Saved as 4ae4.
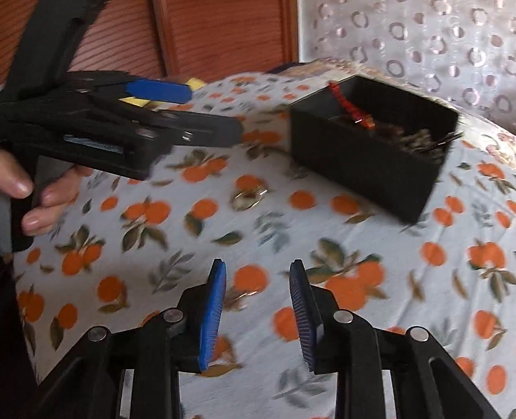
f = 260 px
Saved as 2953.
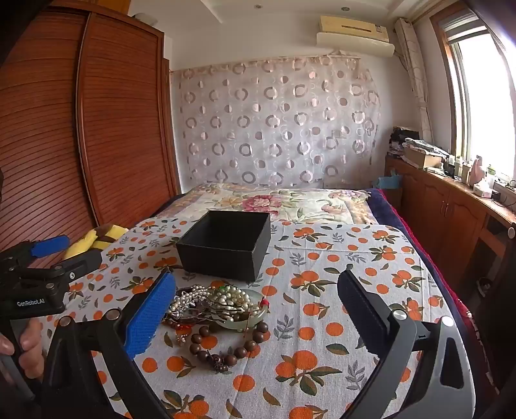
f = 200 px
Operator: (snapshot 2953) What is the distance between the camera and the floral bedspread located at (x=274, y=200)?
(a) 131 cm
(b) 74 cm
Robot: a
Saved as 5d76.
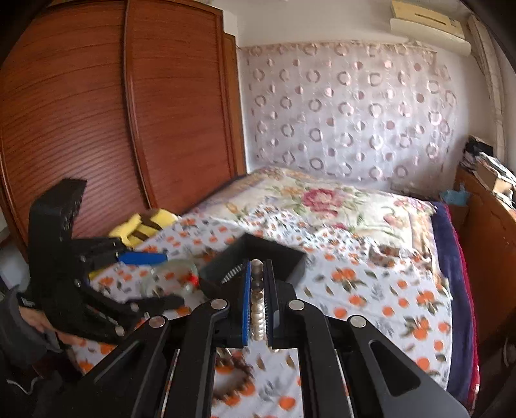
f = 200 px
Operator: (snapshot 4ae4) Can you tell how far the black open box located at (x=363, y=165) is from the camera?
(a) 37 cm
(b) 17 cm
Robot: b
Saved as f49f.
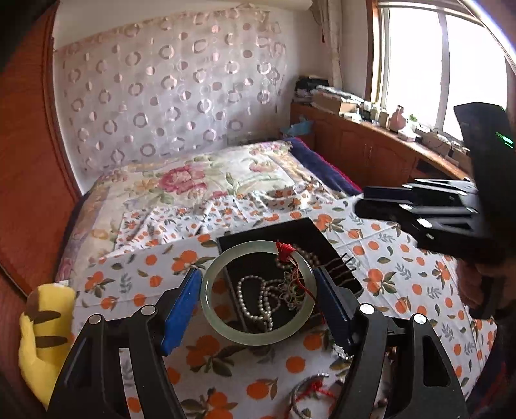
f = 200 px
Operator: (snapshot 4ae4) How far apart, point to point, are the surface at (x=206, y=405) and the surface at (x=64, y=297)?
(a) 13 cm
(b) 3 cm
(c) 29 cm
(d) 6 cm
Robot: a
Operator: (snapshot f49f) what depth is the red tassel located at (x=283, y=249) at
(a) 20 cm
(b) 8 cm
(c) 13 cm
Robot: c
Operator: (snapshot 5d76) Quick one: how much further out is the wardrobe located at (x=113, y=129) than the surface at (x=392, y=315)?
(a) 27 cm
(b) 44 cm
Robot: b
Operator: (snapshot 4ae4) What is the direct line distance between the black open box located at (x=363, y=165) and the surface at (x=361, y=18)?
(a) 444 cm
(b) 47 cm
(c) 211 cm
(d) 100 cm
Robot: c
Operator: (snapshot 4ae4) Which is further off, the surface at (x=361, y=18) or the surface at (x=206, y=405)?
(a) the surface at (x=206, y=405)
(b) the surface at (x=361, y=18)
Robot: b
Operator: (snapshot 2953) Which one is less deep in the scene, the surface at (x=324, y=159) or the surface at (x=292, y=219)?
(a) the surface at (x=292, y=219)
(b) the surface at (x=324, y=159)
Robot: a
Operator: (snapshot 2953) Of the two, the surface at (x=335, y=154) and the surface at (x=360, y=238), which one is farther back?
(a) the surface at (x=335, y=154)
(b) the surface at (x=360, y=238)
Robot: a
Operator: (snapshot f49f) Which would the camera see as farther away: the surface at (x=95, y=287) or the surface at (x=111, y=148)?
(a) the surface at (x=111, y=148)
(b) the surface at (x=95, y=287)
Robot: a
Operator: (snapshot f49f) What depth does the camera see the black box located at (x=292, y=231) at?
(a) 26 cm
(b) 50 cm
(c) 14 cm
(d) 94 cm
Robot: a
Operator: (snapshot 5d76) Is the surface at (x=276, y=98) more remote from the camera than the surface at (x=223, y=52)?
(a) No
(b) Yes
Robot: b
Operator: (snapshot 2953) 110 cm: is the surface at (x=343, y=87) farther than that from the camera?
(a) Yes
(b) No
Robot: a
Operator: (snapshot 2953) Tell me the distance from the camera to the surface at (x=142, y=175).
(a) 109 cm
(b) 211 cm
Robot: a
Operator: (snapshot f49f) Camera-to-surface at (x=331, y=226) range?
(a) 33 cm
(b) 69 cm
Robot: a
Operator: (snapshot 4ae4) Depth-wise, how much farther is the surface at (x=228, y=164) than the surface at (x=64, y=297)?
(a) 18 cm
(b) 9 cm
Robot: b
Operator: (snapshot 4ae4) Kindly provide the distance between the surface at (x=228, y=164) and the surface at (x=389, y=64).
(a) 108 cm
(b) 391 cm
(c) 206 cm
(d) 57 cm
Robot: c
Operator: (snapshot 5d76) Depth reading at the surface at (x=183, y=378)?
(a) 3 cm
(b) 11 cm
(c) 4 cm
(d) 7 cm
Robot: c
